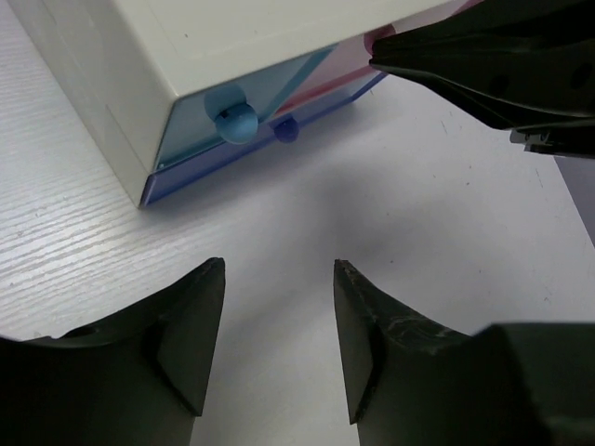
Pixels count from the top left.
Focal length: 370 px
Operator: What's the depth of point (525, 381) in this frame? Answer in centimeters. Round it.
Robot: 3 centimeters
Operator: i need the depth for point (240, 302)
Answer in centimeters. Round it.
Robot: 27 centimeters
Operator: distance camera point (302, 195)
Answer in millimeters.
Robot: 313 millimeters
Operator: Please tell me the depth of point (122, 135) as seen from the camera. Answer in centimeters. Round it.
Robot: 18 centimeters
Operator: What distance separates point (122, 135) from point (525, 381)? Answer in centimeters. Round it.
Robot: 19 centimeters
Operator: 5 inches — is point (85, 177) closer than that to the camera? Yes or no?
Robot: no
